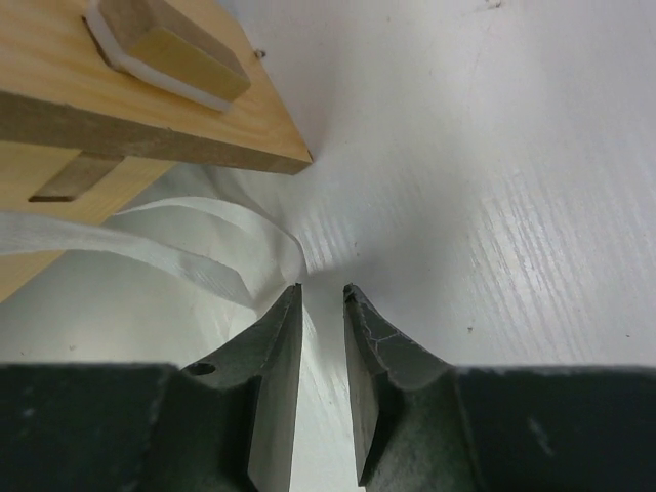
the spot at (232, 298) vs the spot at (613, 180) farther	the spot at (232, 298)
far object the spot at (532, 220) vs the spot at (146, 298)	the spot at (146, 298)
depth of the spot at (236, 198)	15.7 cm
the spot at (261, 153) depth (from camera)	10.6 cm
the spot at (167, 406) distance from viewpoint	3.3 cm
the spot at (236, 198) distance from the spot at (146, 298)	6.3 cm
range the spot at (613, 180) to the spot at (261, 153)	10.8 cm
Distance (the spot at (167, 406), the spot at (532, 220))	12.9 cm
